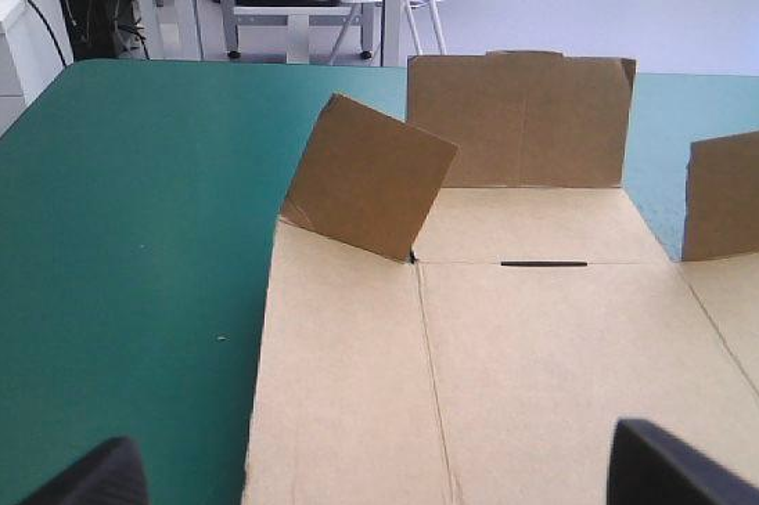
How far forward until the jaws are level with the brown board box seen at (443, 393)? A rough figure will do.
23 centimetres

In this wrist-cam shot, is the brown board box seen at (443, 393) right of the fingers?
Yes

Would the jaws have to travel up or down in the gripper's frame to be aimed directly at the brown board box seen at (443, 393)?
Down

